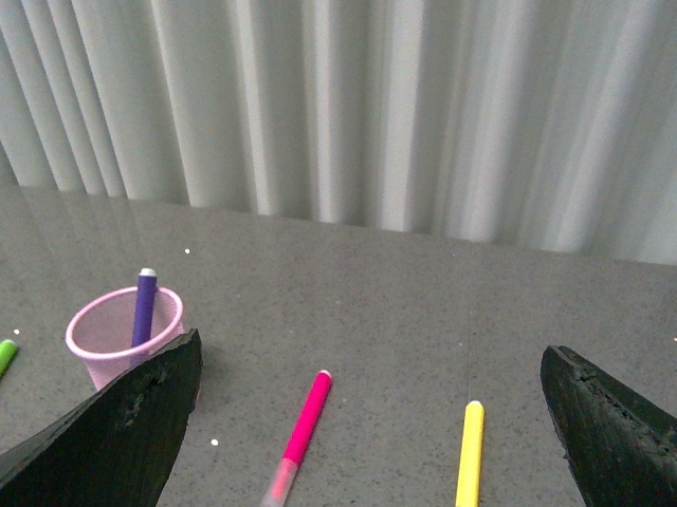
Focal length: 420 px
Input: Want the purple pen at <146, 285> closer to the image centre? Push it from which side, left or right?
Output: Left
Input: Should a gripper that must stay clear of the purple pen at <146, 285> avoid moving left from the pink pen at <280, 485>, as seen by the camera?
Output: Yes
Input: In a left-right flipped copy of this picture, which side would the pink cup at <99, 330> be on relative to the yellow marker at <473, 427>, left or right?
Output: Right
Input: Would pushing the pink cup at <99, 330> to the right, as seen from the camera, move it toward the pink pen at <280, 485>?
Output: Yes
Input: If this image were rotated 180 degrees, which side of the yellow marker at <473, 427> would the gripper be on, left or right?
Output: Right
